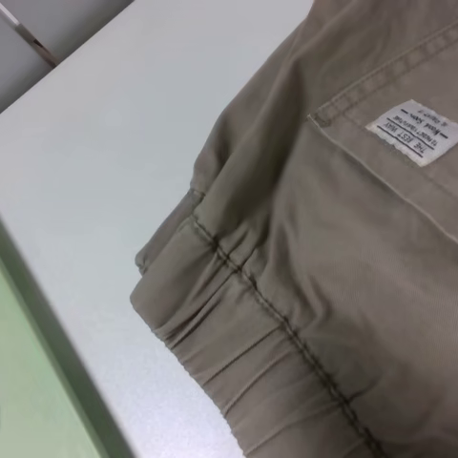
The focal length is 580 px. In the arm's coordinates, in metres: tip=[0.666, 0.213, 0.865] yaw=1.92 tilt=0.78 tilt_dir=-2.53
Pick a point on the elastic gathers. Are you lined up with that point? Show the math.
Elastic gathers: at (263, 316)
Going straight down, the gripper lands at: (287, 399)
Offset right in the picture ≈ -0.007 m
Offset up in the picture ≈ 0.030 m
Picture right, in the arm's axes = (cos(yaw), sin(yaw)) = (cos(1.92), sin(1.92)) = (-0.342, 0.940)
Picture up, in the arm's axes = (-sin(yaw), cos(yaw)) = (-0.940, -0.342)
Move = offset right · picture right + offset up · picture up = -0.007 · (-0.342, 0.940) + 0.030 · (-0.940, -0.342) = (-0.026, -0.017) m
New position = tip + move = (0.666, 0.213) + (-0.026, -0.017) = (0.640, 0.196) m
Length of the move = √((-0.026)² + (-0.017)²) = 0.031 m
Lined up (within 0.02 m)? 0.031 ≥ 0.02, so no
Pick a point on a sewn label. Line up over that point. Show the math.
Sewn label: at (416, 129)
Going straight down, the gripper lands at: (287, 399)
Offset right in the picture ≈ 0.057 m
Offset up in the picture ≈ 0.100 m
Picture right, in the arm's axes = (cos(yaw), sin(yaw)) = (cos(1.92), sin(1.92)) = (-0.342, 0.940)
Picture up, in the arm's axes = (-sin(yaw), cos(yaw)) = (-0.940, -0.342)
Move = offset right · picture right + offset up · picture up = 0.057 · (-0.342, 0.940) + 0.100 · (-0.940, -0.342) = (-0.113, 0.019) m
New position = tip + move = (0.666, 0.213) + (-0.113, 0.019) = (0.553, 0.232) m
Length of the move = √((-0.113)² + 0.019²) = 0.115 m
Lined up to begin with (within 0.02 m)? 0.115 ≥ 0.02, so no
